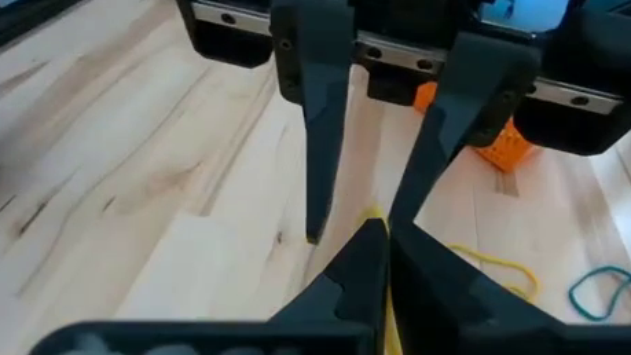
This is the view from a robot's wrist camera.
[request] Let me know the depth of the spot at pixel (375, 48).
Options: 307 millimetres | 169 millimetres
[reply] 169 millimetres
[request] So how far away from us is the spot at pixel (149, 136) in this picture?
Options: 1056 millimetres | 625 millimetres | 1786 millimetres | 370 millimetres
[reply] 370 millimetres
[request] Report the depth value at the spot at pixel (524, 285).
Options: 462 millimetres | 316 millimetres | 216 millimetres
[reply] 316 millimetres
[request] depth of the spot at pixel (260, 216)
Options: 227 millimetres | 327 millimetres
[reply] 327 millimetres
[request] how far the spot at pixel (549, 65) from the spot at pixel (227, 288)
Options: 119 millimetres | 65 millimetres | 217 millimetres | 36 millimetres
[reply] 217 millimetres
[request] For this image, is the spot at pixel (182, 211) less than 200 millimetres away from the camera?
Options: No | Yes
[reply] No
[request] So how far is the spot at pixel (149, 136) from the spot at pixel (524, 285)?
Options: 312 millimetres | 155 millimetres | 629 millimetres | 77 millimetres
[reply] 312 millimetres
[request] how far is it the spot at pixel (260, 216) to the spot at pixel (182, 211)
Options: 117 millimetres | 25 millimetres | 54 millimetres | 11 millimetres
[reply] 54 millimetres
